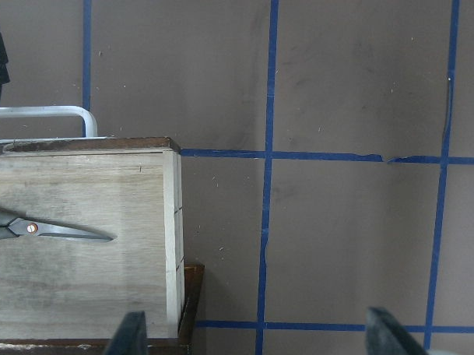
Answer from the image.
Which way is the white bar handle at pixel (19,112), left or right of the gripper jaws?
The answer is left.

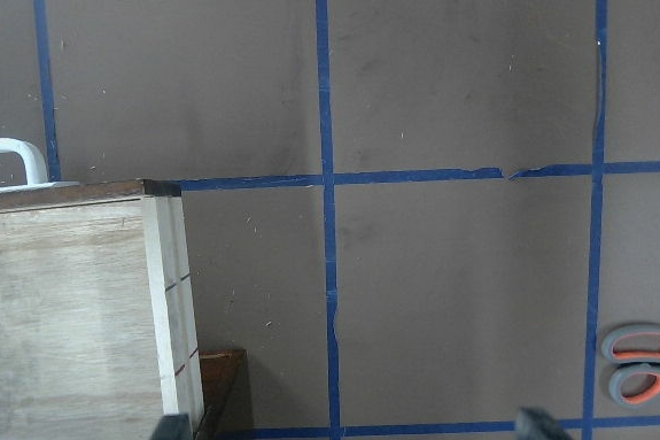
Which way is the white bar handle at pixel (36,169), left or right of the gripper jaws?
The answer is left.

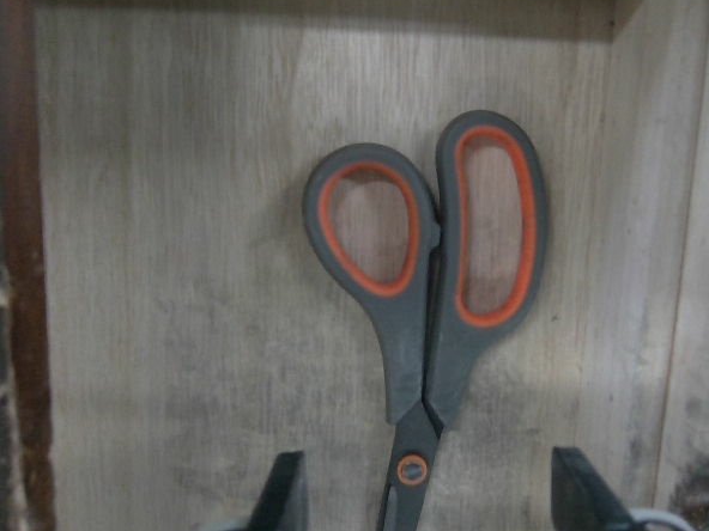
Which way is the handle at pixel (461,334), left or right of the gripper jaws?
The answer is right.

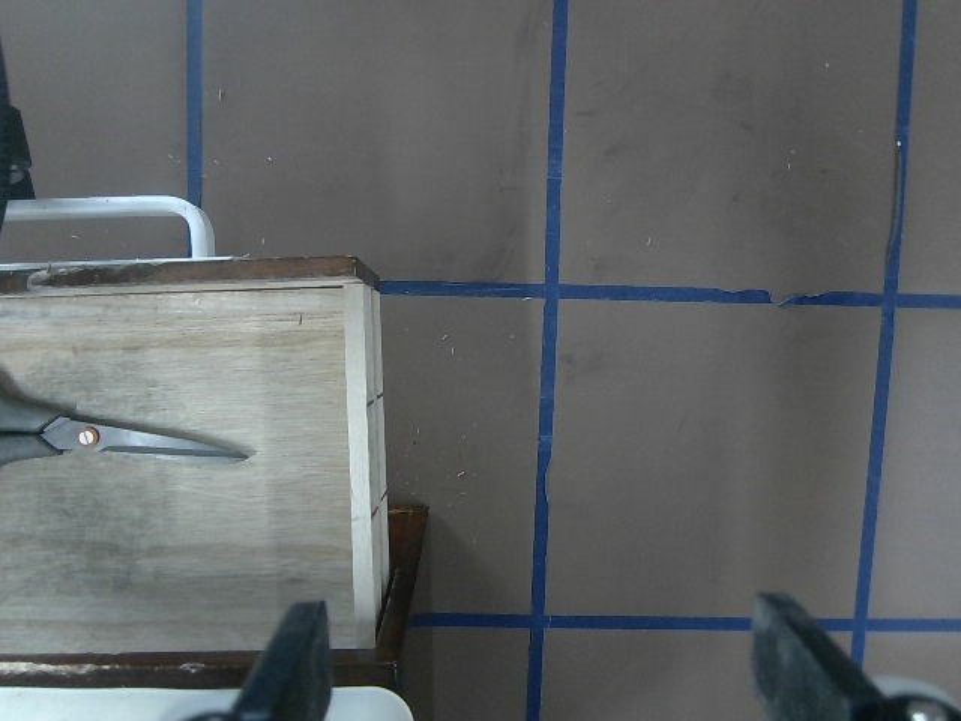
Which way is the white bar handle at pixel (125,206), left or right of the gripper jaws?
The answer is left.

